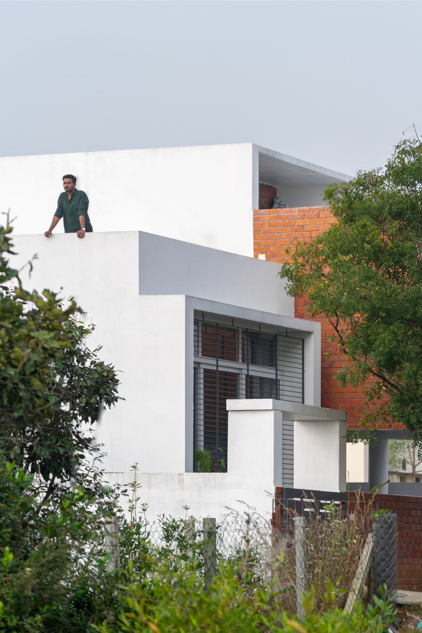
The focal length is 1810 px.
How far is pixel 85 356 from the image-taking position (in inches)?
739

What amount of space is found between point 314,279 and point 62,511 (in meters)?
14.3

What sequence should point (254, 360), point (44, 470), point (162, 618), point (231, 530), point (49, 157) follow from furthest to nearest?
point (49, 157) → point (254, 360) → point (231, 530) → point (44, 470) → point (162, 618)

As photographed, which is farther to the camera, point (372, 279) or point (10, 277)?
point (372, 279)

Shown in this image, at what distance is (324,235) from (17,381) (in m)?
16.1

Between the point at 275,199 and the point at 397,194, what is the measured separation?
15297mm

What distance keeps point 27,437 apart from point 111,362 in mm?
8998

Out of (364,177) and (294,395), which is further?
(294,395)

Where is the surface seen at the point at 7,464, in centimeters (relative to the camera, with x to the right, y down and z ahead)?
(-122, 88, 1084)

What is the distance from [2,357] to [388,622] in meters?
2.63

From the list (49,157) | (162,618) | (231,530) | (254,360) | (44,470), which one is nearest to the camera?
(162,618)

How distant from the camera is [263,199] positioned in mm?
38625

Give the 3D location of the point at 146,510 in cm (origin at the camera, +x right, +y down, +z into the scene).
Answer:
(-82, 248, 2308)

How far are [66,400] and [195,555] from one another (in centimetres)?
254

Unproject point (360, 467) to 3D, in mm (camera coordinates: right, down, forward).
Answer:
(6353, 6413, 76750)

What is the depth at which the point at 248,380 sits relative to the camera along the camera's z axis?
28844 millimetres

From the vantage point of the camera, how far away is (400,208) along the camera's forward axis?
23312mm

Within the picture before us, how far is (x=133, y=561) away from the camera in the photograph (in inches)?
454

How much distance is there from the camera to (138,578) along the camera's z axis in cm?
1118

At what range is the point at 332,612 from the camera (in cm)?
1011

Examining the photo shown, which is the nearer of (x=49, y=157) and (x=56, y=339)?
(x=56, y=339)

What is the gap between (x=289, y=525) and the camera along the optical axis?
20.3 metres

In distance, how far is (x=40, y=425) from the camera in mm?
13906
